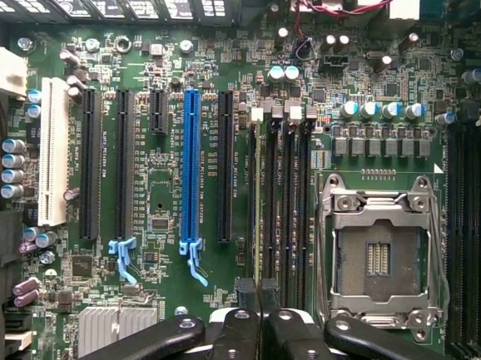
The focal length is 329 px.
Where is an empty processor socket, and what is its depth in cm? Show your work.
Pixel: (378, 256)
Edge pixels: (330, 255), (425, 249)
Size in the image = sqrt((425 - 330)^2 + (255 - 249)^2) = 95 px
True size: about 6.1 cm
Depth = focal length * true size / size in the image = 329 * 6.1 / 95 = 21.1 cm
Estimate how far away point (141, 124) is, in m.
0.204
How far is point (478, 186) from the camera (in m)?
0.204
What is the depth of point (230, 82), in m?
0.205
